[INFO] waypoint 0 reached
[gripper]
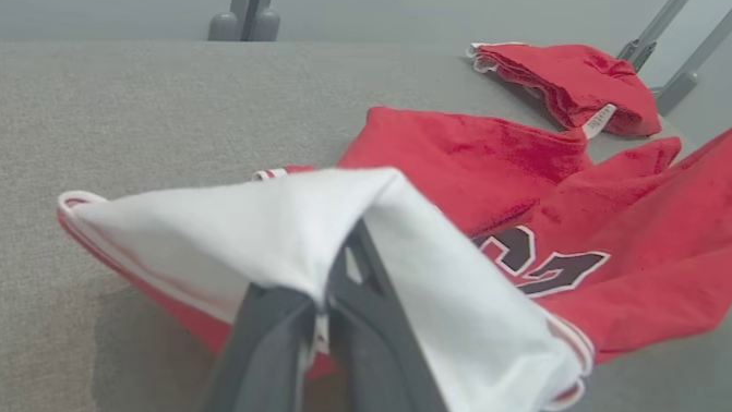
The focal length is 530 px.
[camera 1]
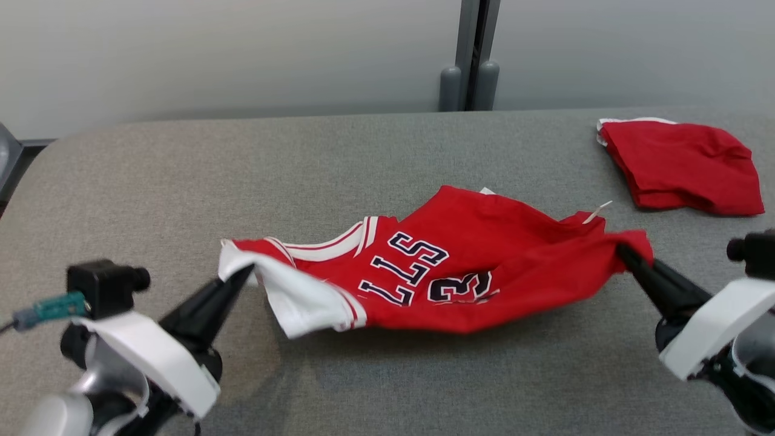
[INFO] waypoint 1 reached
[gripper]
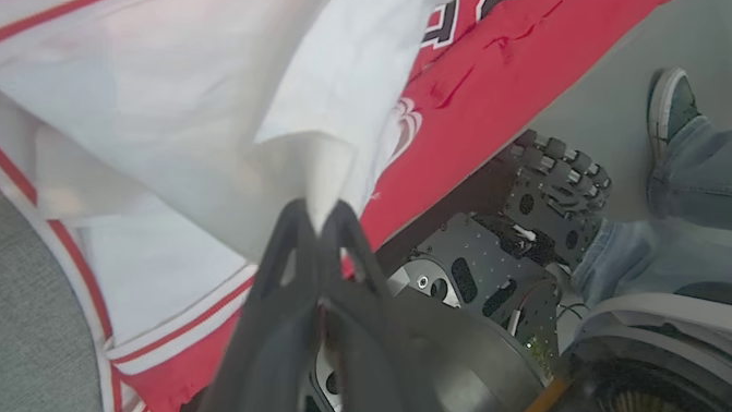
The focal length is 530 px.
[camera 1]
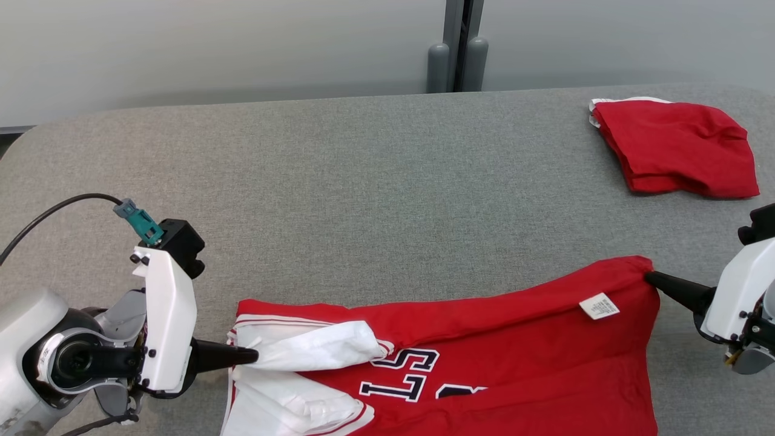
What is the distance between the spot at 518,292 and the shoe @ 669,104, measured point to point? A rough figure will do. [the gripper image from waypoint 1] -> approx. 49 centimeters
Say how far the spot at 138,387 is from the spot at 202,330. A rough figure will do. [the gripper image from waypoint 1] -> approx. 3 centimeters
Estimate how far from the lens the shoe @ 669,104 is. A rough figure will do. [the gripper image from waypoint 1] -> approx. 91 centimeters
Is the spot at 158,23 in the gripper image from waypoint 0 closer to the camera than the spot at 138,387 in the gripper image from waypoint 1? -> no
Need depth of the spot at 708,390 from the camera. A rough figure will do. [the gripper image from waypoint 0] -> approx. 38 centimeters
